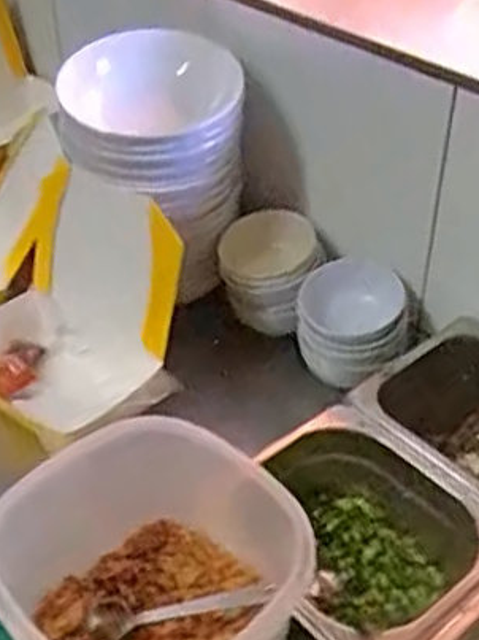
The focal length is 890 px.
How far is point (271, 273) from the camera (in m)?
0.838
